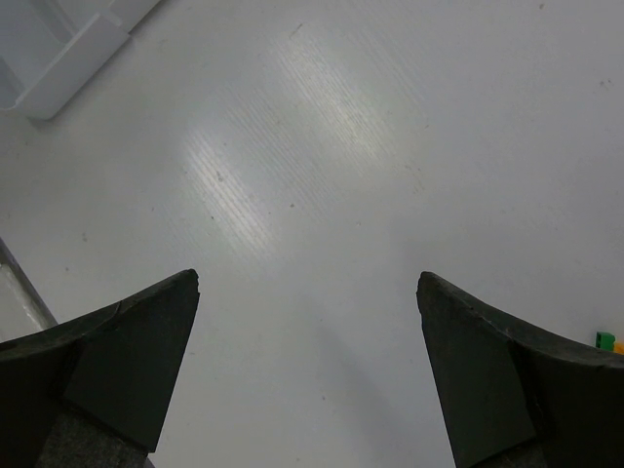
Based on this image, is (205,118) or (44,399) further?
(205,118)

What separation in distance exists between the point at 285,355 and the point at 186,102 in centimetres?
26.0

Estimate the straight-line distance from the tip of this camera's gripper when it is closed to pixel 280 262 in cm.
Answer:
21.4

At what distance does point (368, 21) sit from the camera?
337mm

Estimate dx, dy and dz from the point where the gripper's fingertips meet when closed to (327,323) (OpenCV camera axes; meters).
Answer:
(0.012, 0.066, 0.207)

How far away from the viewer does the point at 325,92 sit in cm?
34.6

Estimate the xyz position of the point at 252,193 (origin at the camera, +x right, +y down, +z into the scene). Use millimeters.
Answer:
(-64, -36, 362)

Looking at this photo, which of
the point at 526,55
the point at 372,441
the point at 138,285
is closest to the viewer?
the point at 526,55

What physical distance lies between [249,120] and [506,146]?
9.06 inches

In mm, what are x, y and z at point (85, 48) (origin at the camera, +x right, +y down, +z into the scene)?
(-216, -169, 348)

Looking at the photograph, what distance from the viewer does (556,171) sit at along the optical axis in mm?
318

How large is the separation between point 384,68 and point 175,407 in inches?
15.14

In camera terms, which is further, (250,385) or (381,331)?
(250,385)

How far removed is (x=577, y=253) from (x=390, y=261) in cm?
15.6

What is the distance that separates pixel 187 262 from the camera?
376mm

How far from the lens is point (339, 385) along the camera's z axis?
35.7 centimetres

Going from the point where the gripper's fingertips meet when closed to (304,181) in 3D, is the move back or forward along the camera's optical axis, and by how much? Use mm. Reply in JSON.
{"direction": "forward", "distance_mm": 204}

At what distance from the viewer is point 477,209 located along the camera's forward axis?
33.0cm

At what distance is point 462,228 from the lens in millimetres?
332

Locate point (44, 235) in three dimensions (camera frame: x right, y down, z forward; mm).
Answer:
(-292, 4, 401)

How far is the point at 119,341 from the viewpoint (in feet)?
0.305

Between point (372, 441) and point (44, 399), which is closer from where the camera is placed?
point (44, 399)

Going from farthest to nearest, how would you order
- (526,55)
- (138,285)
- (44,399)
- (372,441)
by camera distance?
(138,285) > (372,441) > (526,55) > (44,399)

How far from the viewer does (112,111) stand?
381mm

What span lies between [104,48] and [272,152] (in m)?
0.192

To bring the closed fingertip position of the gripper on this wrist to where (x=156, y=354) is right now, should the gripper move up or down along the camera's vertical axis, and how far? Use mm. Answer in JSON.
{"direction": "down", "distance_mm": 18}

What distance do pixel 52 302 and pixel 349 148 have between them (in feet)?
1.152
